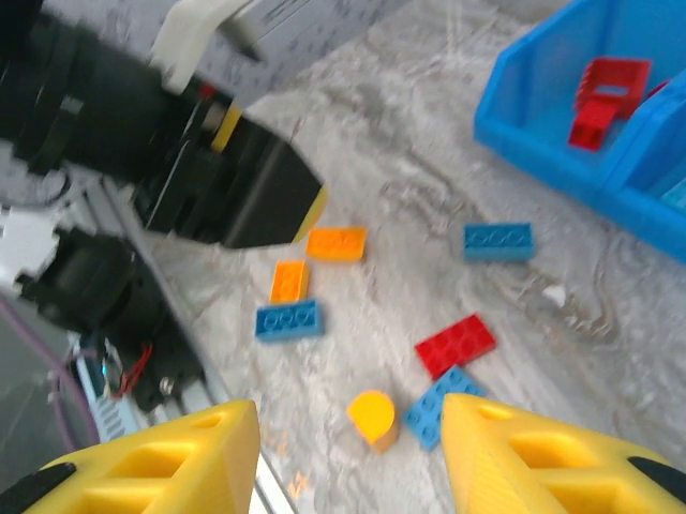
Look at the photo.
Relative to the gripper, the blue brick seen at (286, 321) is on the left.
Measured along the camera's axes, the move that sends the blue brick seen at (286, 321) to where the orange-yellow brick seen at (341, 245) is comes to 0.054 metres to the right, 0.077 metres up and 0.025 metres forward.
